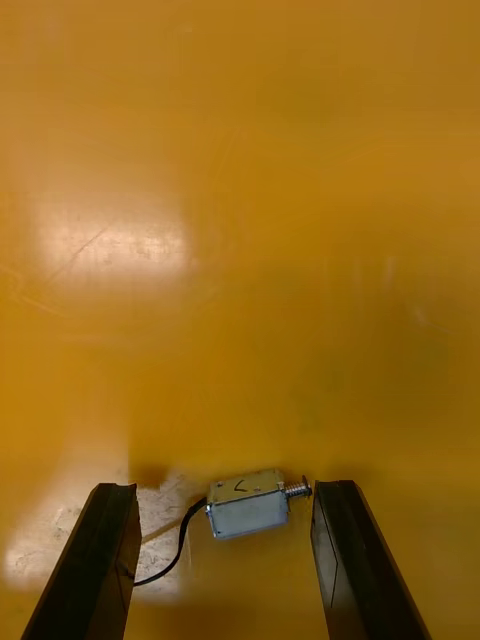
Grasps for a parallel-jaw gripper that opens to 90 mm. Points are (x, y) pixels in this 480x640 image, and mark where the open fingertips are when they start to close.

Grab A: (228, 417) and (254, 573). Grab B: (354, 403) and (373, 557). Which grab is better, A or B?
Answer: A

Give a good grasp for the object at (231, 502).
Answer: [[251, 438], [267, 551]]

